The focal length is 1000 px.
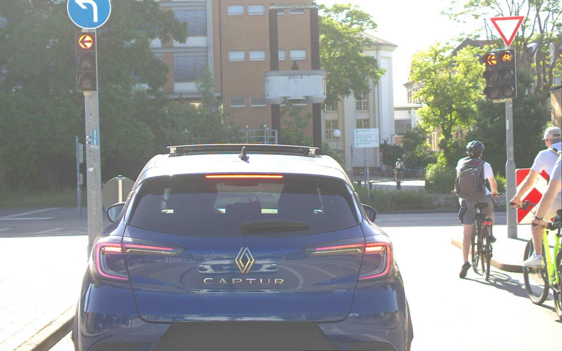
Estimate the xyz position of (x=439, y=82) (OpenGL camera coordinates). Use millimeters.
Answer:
(12642, 7046, -78961)

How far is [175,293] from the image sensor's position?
489cm

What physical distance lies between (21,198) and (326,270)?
49.9 meters

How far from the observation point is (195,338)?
477 cm

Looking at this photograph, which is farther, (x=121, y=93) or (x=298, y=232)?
(x=121, y=93)

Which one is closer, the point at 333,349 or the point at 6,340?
the point at 333,349

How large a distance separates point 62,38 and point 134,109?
5300mm

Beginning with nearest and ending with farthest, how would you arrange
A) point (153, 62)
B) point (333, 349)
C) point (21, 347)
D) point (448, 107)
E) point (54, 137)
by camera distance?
point (333, 349), point (21, 347), point (54, 137), point (153, 62), point (448, 107)

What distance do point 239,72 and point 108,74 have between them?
27.0 metres

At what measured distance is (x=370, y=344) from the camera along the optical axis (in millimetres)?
4878

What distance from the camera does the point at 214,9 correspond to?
7954cm

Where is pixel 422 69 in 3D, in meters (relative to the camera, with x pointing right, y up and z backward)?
(11.37, 8.06, -79.32)

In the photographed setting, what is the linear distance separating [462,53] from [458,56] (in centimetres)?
37

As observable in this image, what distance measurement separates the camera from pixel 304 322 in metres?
4.87

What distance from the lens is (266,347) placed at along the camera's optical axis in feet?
16.0

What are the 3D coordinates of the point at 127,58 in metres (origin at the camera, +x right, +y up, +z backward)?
(-8.15, 6.06, -54.01)

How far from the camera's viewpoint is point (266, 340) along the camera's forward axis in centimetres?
498

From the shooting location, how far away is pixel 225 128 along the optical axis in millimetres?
41150

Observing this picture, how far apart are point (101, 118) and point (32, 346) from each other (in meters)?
45.6

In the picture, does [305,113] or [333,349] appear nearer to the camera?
[333,349]

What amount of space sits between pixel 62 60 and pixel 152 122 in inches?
250

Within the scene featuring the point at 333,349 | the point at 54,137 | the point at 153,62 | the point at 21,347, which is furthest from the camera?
the point at 153,62

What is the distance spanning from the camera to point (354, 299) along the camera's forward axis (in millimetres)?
4943
